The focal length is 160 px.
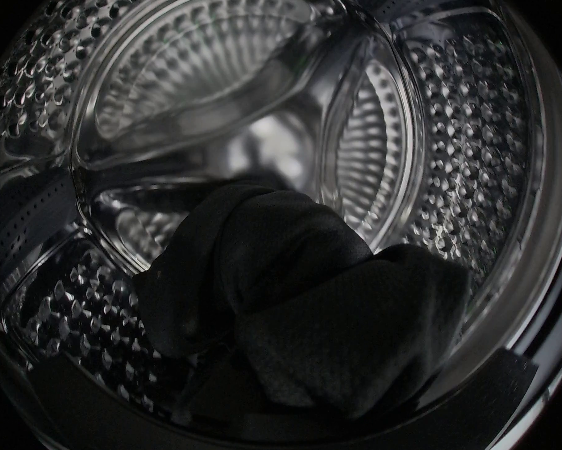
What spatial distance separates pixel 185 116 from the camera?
11.6 centimetres

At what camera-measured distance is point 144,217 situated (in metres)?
0.16

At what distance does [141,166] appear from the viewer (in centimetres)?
12.8

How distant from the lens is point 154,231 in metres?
0.17

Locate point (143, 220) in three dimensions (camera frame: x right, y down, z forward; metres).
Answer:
(-0.167, -0.005, 0.157)

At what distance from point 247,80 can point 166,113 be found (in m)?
0.08

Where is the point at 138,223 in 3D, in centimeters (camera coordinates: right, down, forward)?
(-17.7, -0.2, 15.7)

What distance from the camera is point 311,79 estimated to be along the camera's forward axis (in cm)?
11.8

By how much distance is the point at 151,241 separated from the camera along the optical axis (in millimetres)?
167

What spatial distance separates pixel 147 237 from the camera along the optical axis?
164mm

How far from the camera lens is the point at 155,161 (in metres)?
0.13
